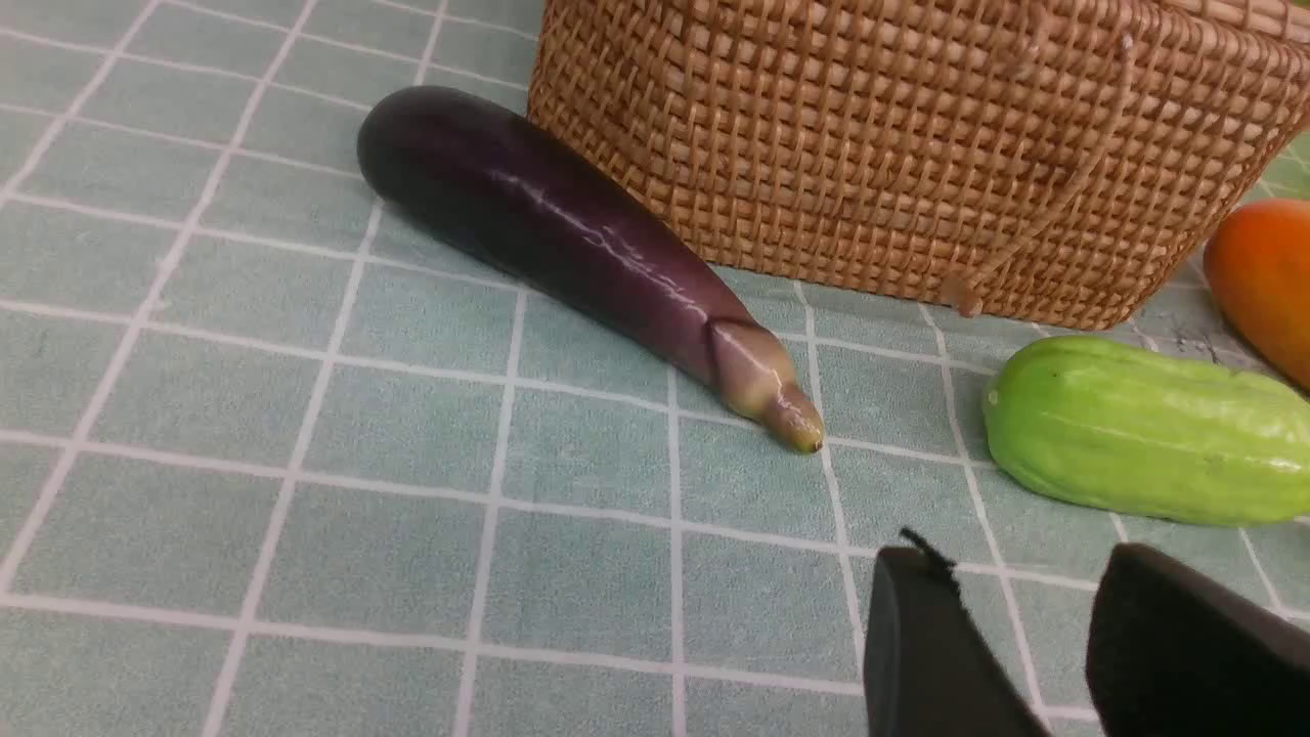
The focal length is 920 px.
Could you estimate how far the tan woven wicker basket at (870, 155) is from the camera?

28.6 cm

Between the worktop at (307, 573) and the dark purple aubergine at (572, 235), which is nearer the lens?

the worktop

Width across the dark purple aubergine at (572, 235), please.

3.8 cm

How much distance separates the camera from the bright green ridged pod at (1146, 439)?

26.7 cm

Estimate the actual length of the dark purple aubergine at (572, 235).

15.0 cm

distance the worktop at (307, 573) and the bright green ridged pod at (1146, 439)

22.8 cm

